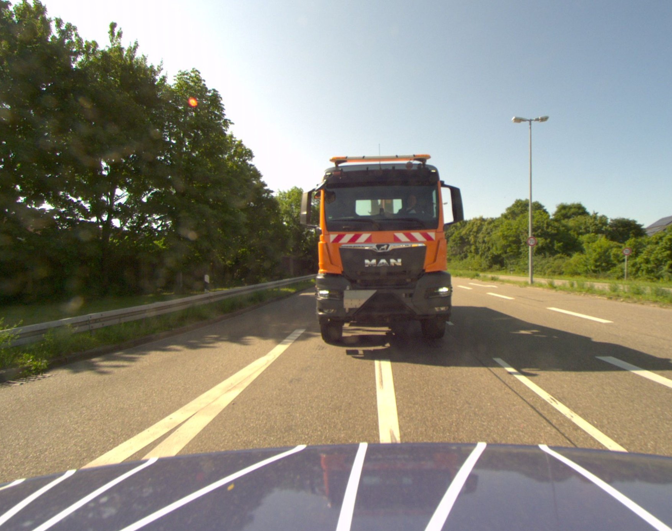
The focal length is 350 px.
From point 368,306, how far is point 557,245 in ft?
158

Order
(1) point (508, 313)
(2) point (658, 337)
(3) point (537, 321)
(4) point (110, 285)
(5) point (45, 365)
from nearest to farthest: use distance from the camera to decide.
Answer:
(5) point (45, 365) < (2) point (658, 337) < (3) point (537, 321) < (1) point (508, 313) < (4) point (110, 285)

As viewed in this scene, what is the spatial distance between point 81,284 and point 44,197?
4.11 metres

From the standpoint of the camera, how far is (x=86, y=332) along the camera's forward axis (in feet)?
24.4

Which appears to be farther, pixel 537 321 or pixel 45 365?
pixel 537 321

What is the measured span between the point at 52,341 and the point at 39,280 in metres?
12.8

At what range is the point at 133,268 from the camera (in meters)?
21.3

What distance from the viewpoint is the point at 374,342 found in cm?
759

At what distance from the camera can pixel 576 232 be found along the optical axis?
49010mm

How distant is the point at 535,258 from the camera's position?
4595cm

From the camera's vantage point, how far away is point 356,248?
227 inches

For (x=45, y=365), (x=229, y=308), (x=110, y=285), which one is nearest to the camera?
(x=45, y=365)

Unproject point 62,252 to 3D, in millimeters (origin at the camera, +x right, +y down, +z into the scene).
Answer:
(-9947, -485, 13723)

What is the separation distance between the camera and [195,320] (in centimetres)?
1018

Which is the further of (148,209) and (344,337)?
(148,209)

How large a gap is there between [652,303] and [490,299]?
5541mm

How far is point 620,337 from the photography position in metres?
6.97

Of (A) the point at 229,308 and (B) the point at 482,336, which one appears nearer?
(B) the point at 482,336

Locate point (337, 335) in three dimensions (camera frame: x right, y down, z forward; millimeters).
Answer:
(63, 1374, 6899)

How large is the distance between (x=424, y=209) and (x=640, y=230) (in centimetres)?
6384

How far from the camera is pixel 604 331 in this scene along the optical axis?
24.9 ft

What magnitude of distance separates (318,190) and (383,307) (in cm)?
230

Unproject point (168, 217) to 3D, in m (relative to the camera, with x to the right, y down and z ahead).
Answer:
(-7.43, -2.16, 16.43)
